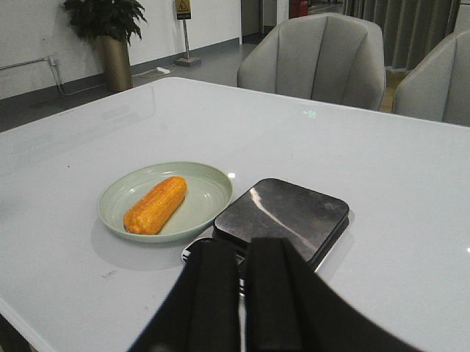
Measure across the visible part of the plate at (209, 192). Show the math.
Actual span ≈ 19.1 cm
Edge pixels: (98, 212), (232, 192)
Span in the image = √((232 - 98)² + (212 - 192)²) = 135 px
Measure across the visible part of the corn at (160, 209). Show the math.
Actual span ≈ 4.5 cm
Edge pixels: (146, 195), (169, 218)
Span in the image = √((169 - 146)² + (218 - 195)²) = 33 px
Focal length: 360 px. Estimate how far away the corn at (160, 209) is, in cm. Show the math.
Depth = focal length · actual span / span in the image = 360 · 4.5 / 33 = 49.1 cm
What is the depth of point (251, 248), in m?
0.107
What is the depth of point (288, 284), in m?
0.091
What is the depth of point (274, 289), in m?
0.089
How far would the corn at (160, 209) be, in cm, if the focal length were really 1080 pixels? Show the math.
Depth = focal length · actual span / span in the image = 1080 · 4.5 / 33 = 147.3 cm
